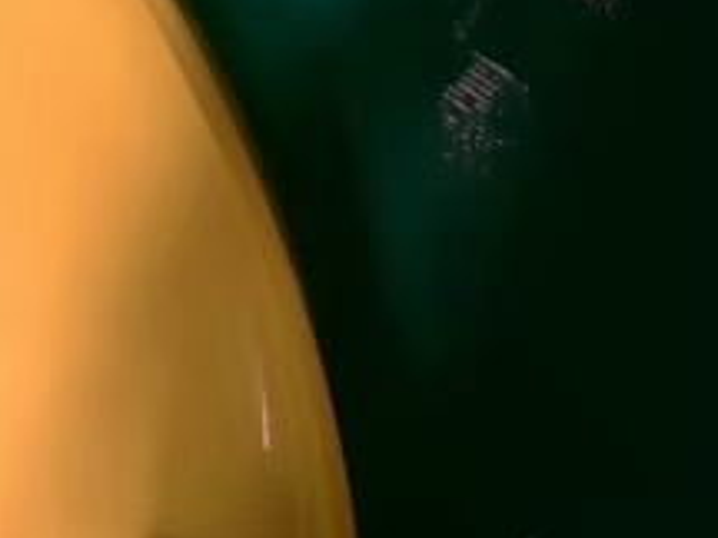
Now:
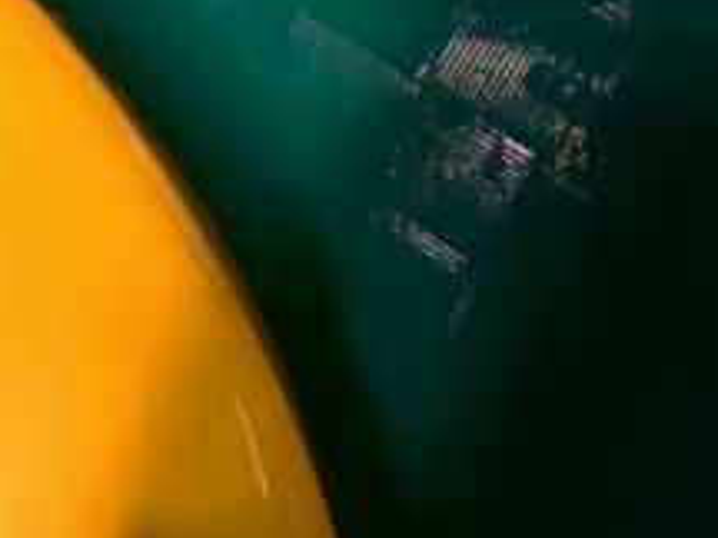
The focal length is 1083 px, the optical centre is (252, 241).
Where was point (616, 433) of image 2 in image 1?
[636, 216]
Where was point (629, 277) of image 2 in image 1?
[657, 30]
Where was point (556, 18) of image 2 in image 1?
out of view
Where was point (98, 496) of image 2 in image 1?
[53, 303]
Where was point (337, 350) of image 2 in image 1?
[317, 130]
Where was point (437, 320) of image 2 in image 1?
[431, 90]
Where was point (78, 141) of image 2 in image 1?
out of view
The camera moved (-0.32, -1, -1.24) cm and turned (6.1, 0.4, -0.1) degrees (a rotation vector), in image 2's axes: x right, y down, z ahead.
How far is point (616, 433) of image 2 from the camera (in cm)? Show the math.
Match in image 1: (636, 216)
Lens distortion: small
Corrected for the turn = (636, 216) rotated by (-6.1, -0.4, 0.1) degrees = (629, 332)
Disparity in y = 332 - 433 = -101 px
Pixels from centre = 332 - 241 = 91 px
Depth = (focal length · move down - pixels from centre · move ahead) / disparity = (1083 · (-1) - 91 · (-1.24)) / (-101) = (-1083 - (-112.84)) / (-101) = -970.16 / (-101) = 9.6 cm
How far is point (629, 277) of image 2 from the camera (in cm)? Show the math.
Match in image 1: (657, 30)
Lens distortion: small
Corrected for the turn = (657, 30) rotated by (-6.1, -0.4, 0.1) degrees = (643, 149)
Disparity in y = 149 - 277 = -128 px
Pixels from centre = 149 - 241 = -92 px
Depth = (focal length · move down - pixels from centre · move ahead) / disparity = (1083 · (-1) - (-92) · (-1.24)) / (-128) = (-1083 - 114.08) / (-128) = -1197.08 / (-128) = 9.4 cm
